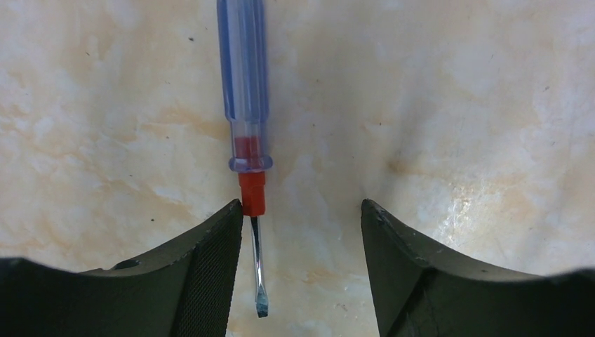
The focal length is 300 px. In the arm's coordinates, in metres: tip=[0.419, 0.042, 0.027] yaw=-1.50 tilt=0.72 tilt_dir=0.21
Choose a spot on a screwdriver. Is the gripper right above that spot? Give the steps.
Screwdriver: pixel (241, 13)
Where the gripper would land: (304, 203)
Offset right in the picture: about -0.026 m
Offset up in the picture: about 0.088 m
Picture right, in the arm's axes = (cos(yaw), sin(yaw)) = (cos(-1.50), sin(-1.50)) = (0.071, -0.997)
Picture up, in the arm's axes = (-sin(yaw), cos(yaw)) = (0.997, 0.071)
Move = offset right * picture right + offset up * picture up = -0.026 * (0.071, -0.997) + 0.088 * (0.997, 0.071) = (0.086, 0.032) m
Target = tip + move = (0.419, 0.042) + (0.086, 0.032) = (0.505, 0.074) m
Distance to move = sqrt(0.086^2 + 0.032^2) = 0.092 m
Lined up (within 0.02 m)? 0.092 >= 0.02, so no
